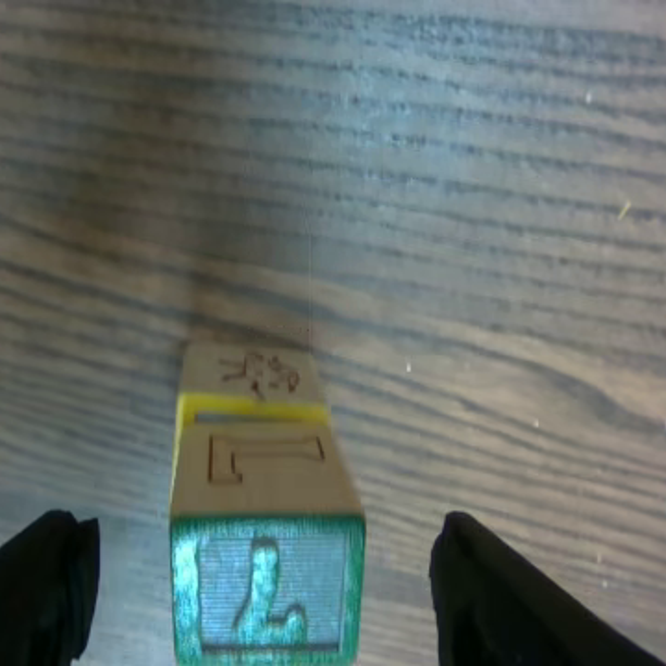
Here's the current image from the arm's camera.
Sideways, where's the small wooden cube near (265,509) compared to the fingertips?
right 0.004 m
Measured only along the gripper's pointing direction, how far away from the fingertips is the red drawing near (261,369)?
0.045 m
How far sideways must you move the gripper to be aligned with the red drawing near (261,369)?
right 0.004 m
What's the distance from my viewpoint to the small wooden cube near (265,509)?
0.089 m
